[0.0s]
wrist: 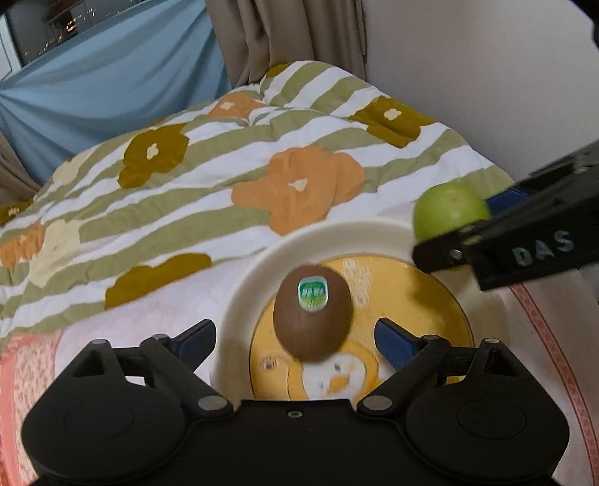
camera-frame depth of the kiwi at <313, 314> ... 16.4 cm
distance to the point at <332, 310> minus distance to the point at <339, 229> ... -4.7 cm
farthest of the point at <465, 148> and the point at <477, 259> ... the point at <465, 148>
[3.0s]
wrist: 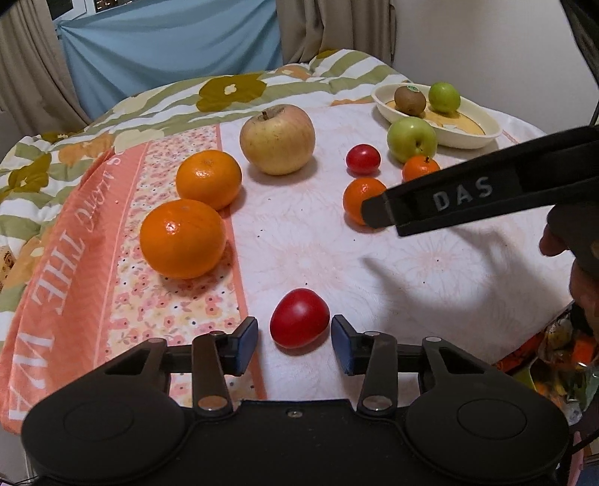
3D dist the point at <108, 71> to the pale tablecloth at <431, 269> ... 167.8 cm
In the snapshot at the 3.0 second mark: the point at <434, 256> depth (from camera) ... 19.5 cm
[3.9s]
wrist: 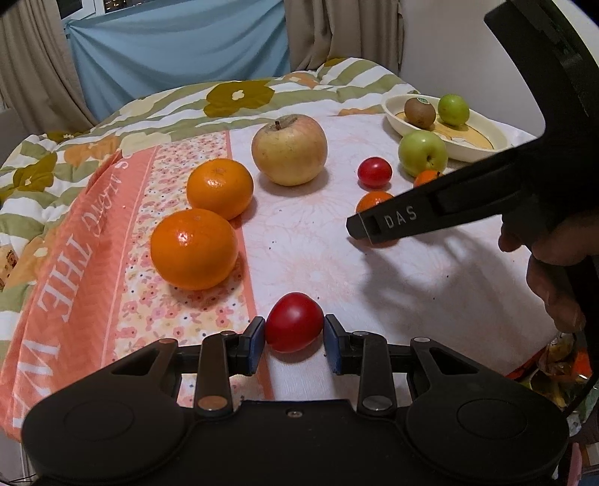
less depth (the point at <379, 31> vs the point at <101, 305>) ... the point at <101, 305>
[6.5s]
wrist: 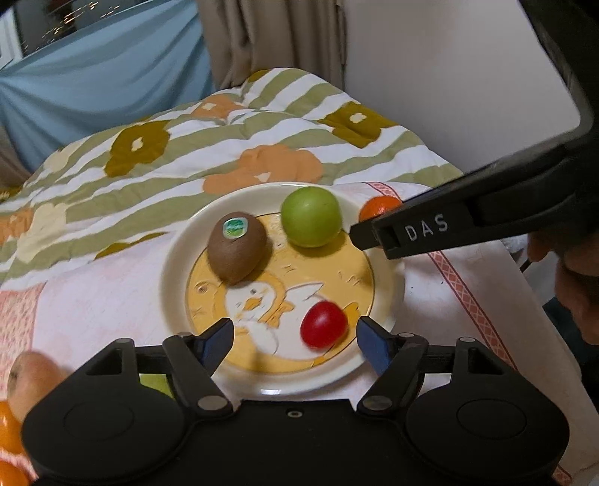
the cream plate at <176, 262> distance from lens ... 23.2 cm
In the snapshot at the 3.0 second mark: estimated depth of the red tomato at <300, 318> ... 14.3 cm
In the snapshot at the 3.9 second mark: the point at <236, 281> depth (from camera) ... 19.9 cm
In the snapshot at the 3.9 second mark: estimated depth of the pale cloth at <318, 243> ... 21.8 cm
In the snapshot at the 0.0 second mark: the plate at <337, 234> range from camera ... 21.6 cm
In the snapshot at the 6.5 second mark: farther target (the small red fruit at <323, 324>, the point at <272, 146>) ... the point at <272, 146>
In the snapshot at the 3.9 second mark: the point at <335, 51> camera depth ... 105.0 cm
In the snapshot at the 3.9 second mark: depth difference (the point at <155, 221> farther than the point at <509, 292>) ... 7.2 cm
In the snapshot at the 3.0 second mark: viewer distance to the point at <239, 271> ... 19.8 cm
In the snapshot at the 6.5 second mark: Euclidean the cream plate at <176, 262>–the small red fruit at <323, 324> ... 13.8 cm
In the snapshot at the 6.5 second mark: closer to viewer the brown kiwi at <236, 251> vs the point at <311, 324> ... the point at <311, 324>
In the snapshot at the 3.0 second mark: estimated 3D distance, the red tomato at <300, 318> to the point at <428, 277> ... 10.3 cm
